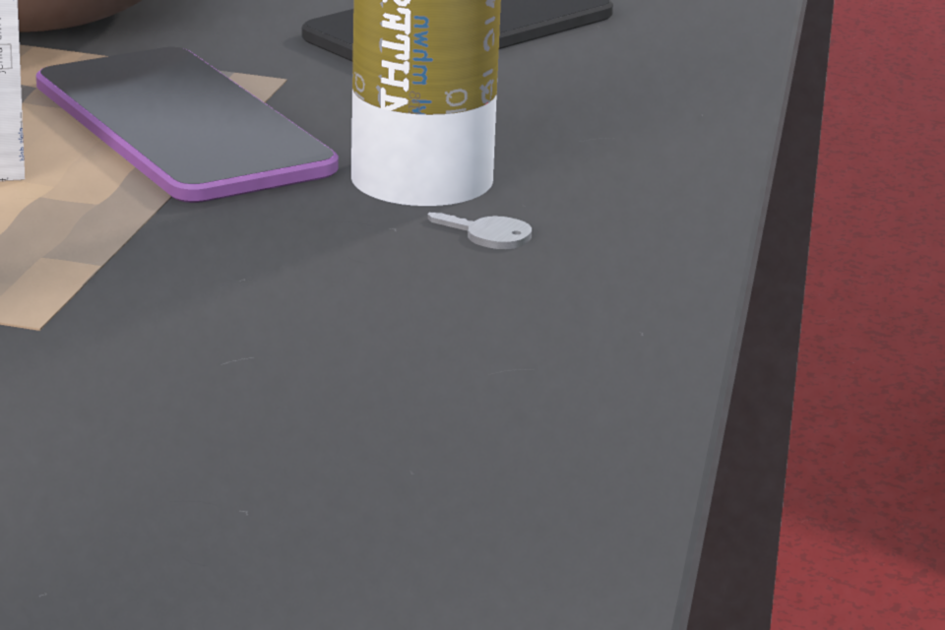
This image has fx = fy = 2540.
* **measured depth of the key near (x=489, y=229):** 101.6 cm
* **closer one (the point at (x=854, y=316), the phone near (x=186, y=124)):** the phone near (x=186, y=124)
* **the point at (x=648, y=567) compared to the point at (x=461, y=33), nearer:** the point at (x=648, y=567)
* **distance camera to the point at (x=784, y=451):** 178.6 cm
* **the point at (x=812, y=94) depth (from camera):** 167.2 cm
* **the key near (x=489, y=229) to the phone near (x=186, y=124) straight line:** 15.8 cm
* **the point at (x=377, y=112) camera depth:** 103.4 cm
* **the point at (x=448, y=66) observed depth:** 102.0 cm
